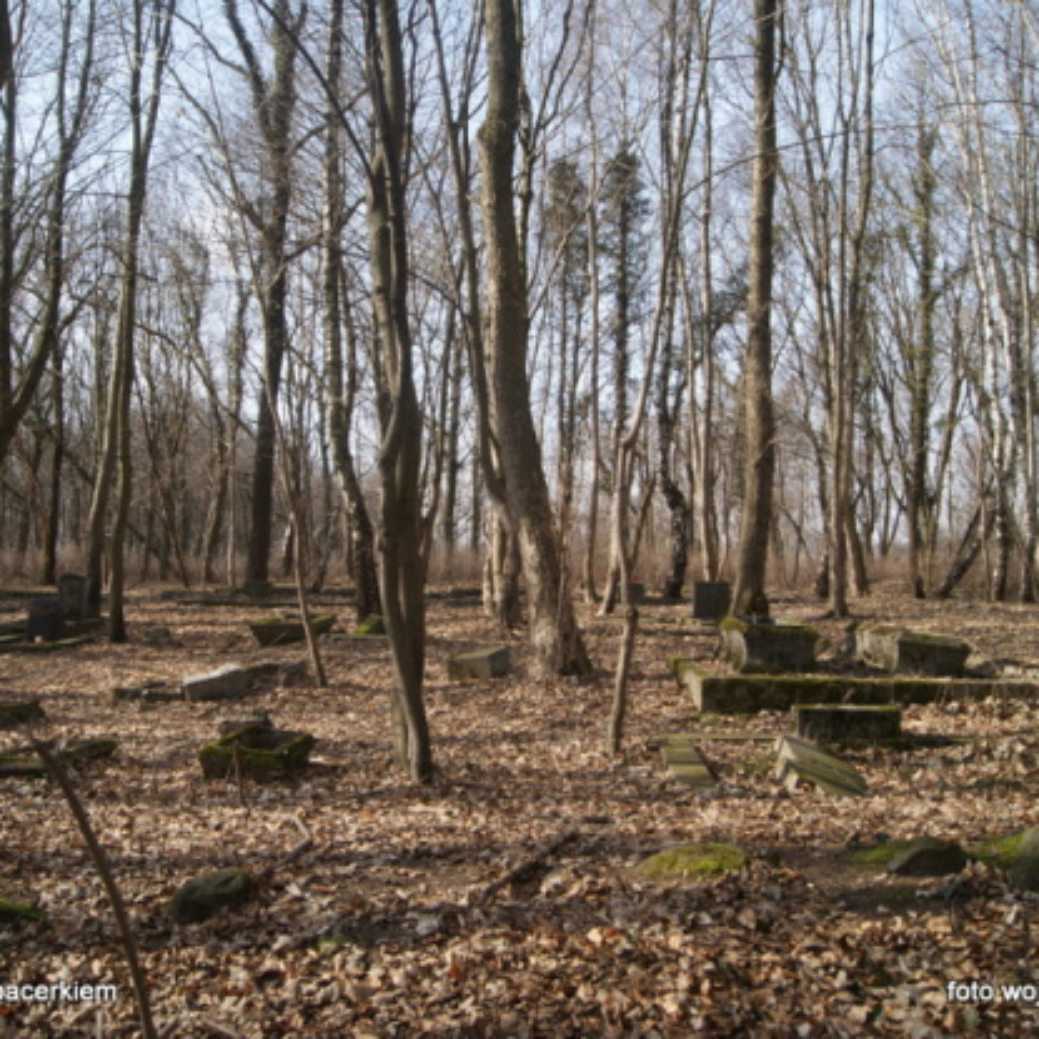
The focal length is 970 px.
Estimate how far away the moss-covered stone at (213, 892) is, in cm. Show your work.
Opposite edges: (168, 912), (254, 876)
Real span ≈ 40.5 cm
Apparent span = √((254 − 168)² + (912 − 876)²) = 93 px
Distance = focal length × real span / apparent span = 970 × 40.5 / 93 = 422.4 cm
